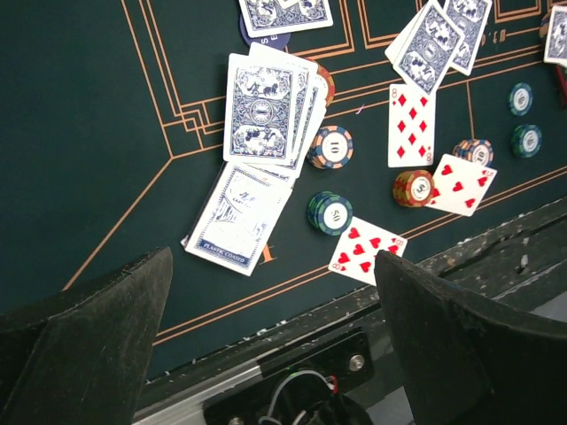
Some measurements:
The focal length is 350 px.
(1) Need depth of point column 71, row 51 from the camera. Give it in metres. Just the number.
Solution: 0.262
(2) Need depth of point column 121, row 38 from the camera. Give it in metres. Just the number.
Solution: 0.273
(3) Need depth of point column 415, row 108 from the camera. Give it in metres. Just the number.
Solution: 0.381
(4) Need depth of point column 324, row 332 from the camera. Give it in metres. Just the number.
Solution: 0.396
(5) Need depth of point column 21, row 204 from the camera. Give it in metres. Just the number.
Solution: 0.267
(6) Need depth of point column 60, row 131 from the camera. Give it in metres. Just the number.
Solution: 0.268
